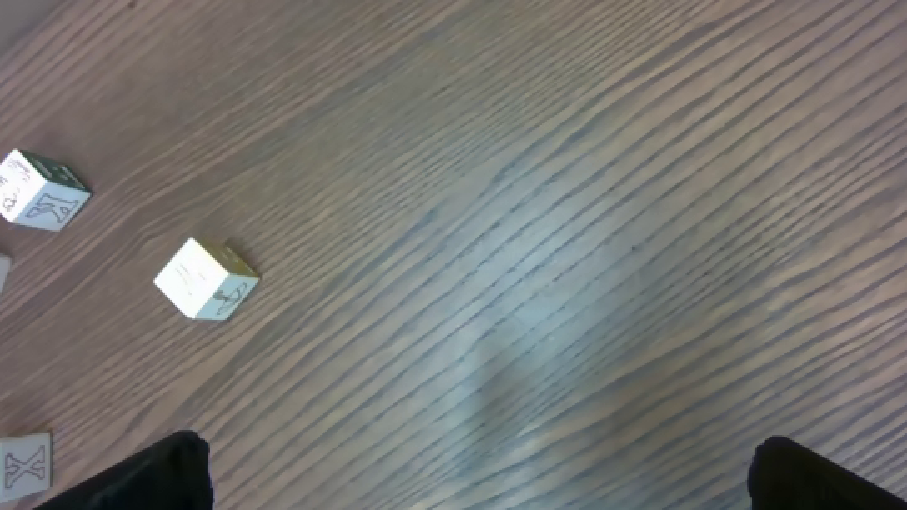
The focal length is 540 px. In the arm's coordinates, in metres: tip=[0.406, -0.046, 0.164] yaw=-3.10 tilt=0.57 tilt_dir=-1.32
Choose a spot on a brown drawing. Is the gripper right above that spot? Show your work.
Brown drawing: at (19, 467)
Going straight down, the gripper lands at: (542, 378)
Gap right in the picture: about -0.273 m
Gap up in the picture: about -0.050 m
Picture right, in the arm's axes = (cos(yaw), sin(yaw)) = (cos(-3.10), sin(-3.10)) = (-0.999, -0.042)
Picture up, in the arm's axes = (-sin(yaw), cos(yaw)) = (0.042, -0.999)
Move = gap right * picture right + gap up * picture up = -0.273 * (-0.999, -0.042) + (-0.050) * (0.042, -0.999) = (0.271, 0.061) m
Target = tip + move = (0.406, -0.046) + (0.271, 0.061) = (0.677, 0.015) m
Length of the move = sqrt(0.271^2 + 0.061^2) = 0.278 m
Lined up (within 0.02 m)? 0.278 >= 0.02, so no
